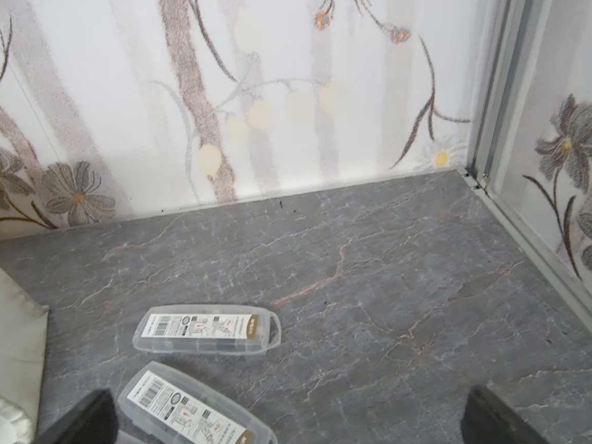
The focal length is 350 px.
What's the distance from my viewpoint to the surface at column 50, row 189?
Around 50 cm

What's the distance from my viewpoint to the surface at column 500, row 83?
Around 45 cm

What's the distance from my viewpoint to the surface at column 195, row 204?
Around 53 cm

What's the distance from my viewpoint to the surface at column 297, row 96?
Around 45 cm

What's the distance from my viewpoint to the surface at column 302, row 287?
Around 38 cm

What's the distance from my viewpoint to the surface at column 125, row 71?
Around 42 cm

